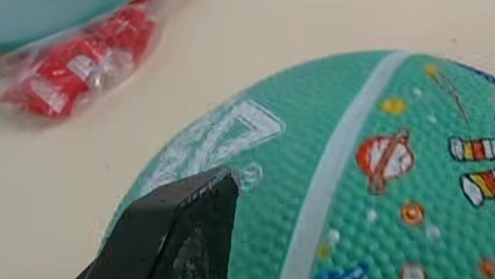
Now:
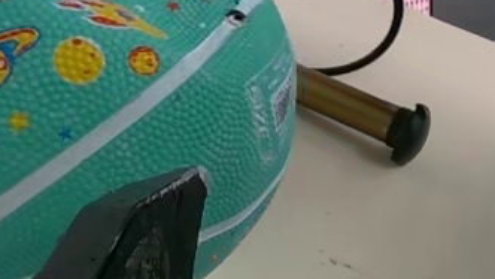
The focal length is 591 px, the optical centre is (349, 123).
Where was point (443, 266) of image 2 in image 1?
out of view
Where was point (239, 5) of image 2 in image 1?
moved
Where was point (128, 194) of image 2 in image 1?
on the gripper
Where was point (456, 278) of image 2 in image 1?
out of view
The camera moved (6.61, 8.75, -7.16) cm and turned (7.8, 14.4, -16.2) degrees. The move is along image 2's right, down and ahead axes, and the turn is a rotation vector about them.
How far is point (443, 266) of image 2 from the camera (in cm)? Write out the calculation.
In image 1: out of view, so can't triangulate
Estimated depth ≈ 33.3 cm
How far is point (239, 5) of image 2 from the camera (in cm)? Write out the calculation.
In image 1: it moved, so can't triangulate
Estimated depth ≈ 18.6 cm
